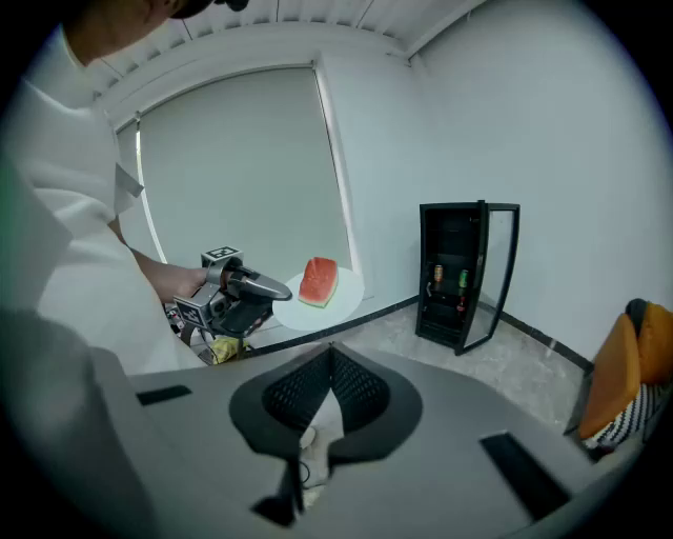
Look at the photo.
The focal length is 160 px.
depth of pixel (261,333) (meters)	1.294
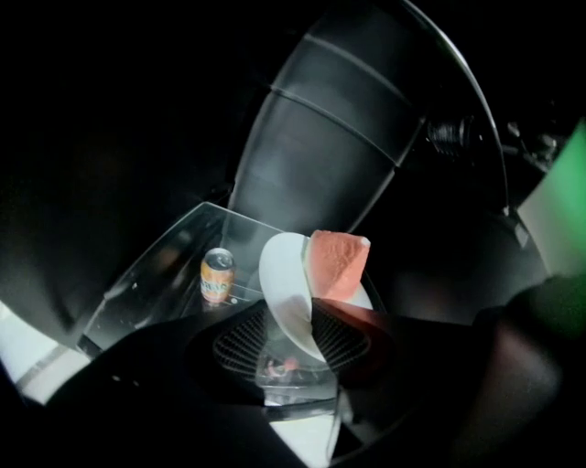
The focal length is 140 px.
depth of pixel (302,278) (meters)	0.135
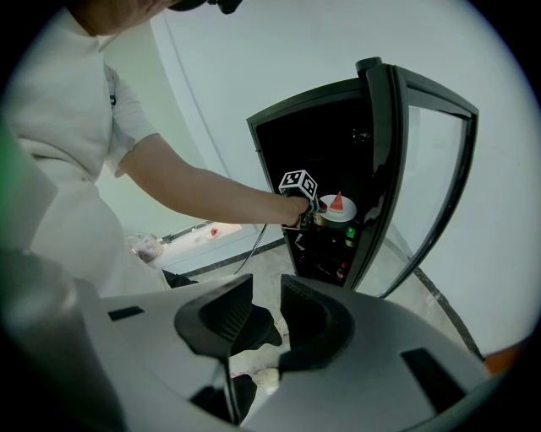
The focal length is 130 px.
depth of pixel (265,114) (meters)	0.297
